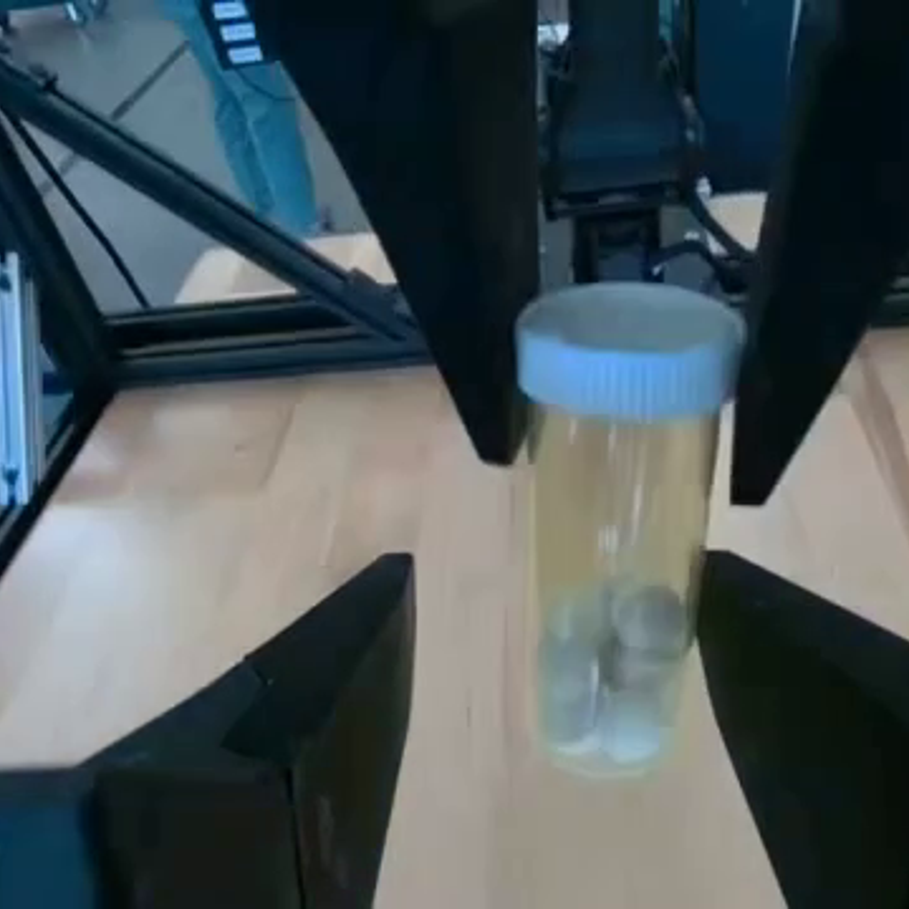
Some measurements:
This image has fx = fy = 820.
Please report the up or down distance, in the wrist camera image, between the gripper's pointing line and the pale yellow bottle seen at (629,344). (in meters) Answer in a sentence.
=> In the eye-in-hand camera, the up/down gap between the gripper's aim and the pale yellow bottle is 0.035 meters up.
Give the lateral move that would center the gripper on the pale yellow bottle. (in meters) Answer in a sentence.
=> The left/right gap between the gripper fingers and the pale yellow bottle measures 0.004 meters right.
